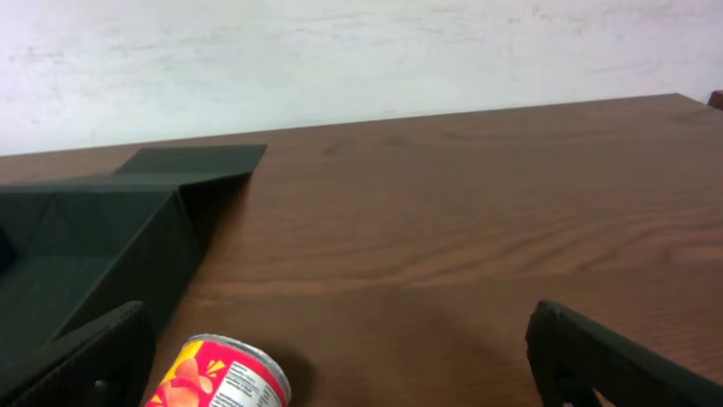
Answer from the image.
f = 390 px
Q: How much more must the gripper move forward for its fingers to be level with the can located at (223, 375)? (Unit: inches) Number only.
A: 2.5
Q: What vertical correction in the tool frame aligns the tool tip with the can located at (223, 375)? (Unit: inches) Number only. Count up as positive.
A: -3.6
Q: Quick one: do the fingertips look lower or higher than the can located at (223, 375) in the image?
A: higher
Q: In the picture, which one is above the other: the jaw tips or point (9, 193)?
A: point (9, 193)
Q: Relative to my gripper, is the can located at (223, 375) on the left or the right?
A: left
